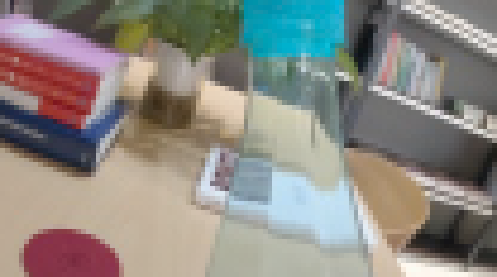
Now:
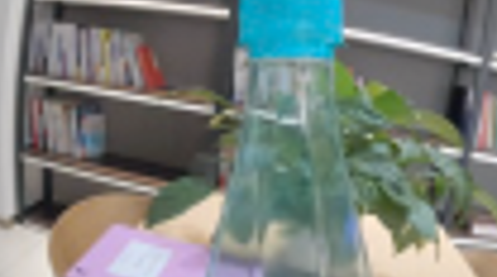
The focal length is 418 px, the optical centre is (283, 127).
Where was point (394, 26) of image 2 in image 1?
out of view
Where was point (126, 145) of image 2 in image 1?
hidden
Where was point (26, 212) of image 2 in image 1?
out of view
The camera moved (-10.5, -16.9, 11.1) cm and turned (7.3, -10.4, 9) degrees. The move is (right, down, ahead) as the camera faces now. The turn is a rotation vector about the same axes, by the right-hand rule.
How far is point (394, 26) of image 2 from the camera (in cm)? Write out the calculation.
Match in image 1: out of view, so can't triangulate
Estimated depth ~ 194.6 cm
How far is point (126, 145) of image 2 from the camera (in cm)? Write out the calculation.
Match in image 1: hidden, so can't triangulate
Estimated depth ~ 214.9 cm
